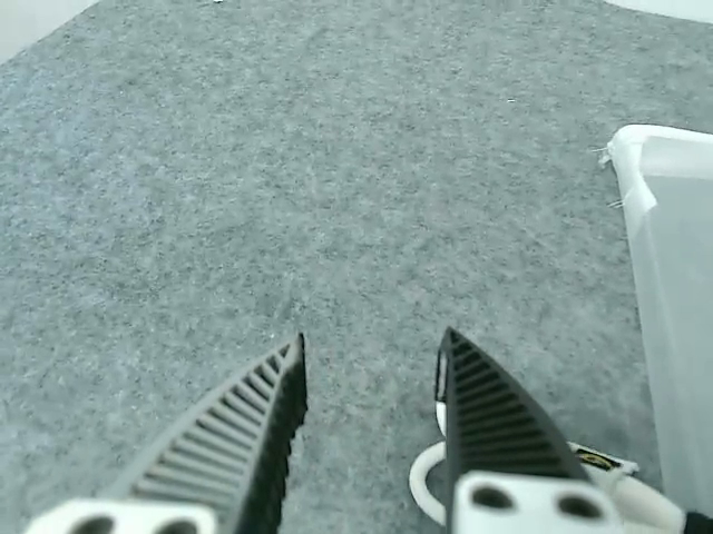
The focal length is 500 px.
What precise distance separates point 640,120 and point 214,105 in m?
0.300

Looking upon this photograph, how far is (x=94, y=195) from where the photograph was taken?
1.016 ft

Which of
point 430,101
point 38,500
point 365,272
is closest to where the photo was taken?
point 38,500

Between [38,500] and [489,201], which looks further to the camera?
[489,201]

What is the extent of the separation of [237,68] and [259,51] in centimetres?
2.6

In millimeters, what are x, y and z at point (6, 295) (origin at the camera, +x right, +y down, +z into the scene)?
(-188, 14, 270)

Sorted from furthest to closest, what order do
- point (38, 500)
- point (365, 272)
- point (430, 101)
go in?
1. point (430, 101)
2. point (365, 272)
3. point (38, 500)

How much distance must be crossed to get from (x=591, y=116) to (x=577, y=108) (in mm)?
11

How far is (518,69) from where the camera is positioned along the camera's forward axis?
386 mm

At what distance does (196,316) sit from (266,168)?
0.112 meters

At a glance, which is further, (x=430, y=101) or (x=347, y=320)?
(x=430, y=101)

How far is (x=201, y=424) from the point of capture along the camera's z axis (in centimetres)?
9.5

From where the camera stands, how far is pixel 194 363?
245 mm

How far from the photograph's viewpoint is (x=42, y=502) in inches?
8.29

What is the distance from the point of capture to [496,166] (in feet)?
1.060

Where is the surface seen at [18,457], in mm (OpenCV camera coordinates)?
(-150, 83, 222)

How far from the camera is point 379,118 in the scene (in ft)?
1.155

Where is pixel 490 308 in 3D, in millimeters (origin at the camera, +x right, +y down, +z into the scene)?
(68, 20, 258)

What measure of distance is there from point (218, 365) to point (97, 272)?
3.71 inches

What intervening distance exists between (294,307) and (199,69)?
22.8cm

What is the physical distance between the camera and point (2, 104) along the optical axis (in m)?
0.360

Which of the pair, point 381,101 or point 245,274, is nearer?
point 245,274

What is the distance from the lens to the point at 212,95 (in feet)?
1.207
